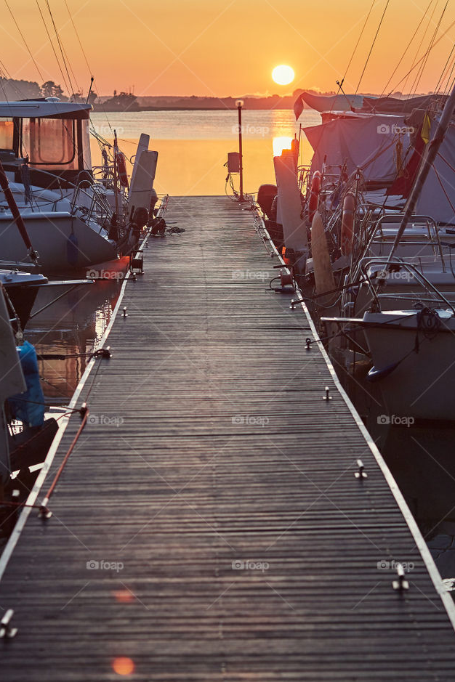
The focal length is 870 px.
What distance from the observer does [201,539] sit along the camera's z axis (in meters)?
7.04

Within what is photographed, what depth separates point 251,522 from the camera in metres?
7.31

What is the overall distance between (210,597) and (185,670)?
88cm

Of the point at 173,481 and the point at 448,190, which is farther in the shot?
the point at 448,190

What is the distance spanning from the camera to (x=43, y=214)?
68.0 feet

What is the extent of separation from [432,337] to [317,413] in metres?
2.87

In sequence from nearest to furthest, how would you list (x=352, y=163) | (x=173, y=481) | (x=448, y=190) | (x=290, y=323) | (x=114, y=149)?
(x=173, y=481)
(x=290, y=323)
(x=448, y=190)
(x=352, y=163)
(x=114, y=149)

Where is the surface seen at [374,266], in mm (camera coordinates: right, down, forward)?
(2538, -1288, 15142)

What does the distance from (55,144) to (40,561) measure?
19.6 meters

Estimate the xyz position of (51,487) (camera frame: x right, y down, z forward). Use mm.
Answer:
(-1636, 1362, 7952)

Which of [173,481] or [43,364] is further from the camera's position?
[43,364]

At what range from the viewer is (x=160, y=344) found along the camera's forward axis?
12.9 metres

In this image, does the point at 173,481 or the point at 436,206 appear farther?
the point at 436,206

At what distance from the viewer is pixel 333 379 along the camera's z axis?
444 inches

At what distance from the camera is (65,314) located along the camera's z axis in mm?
20781

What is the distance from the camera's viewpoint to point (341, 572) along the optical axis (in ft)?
21.4

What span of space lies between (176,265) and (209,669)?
14.3m

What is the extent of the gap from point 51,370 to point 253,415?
23.3 ft

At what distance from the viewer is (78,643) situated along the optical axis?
18.4 ft

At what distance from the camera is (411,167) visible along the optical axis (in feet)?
64.6

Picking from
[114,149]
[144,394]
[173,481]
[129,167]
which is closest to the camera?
[173,481]

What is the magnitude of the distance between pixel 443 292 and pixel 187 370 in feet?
16.5

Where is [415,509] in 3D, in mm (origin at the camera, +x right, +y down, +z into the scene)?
(2334, 2096, 10782)
